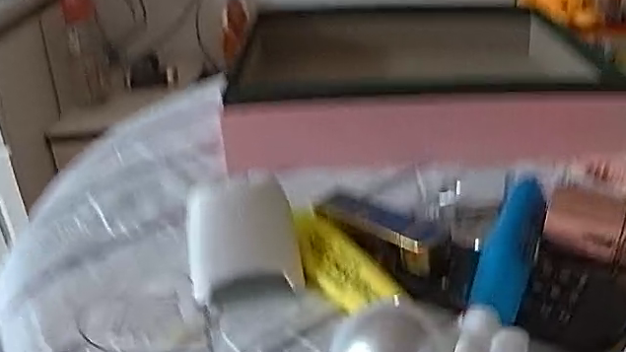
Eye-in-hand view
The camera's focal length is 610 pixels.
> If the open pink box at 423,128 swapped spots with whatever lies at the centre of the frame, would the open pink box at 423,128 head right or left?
Left.
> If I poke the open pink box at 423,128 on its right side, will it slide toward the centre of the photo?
Yes.
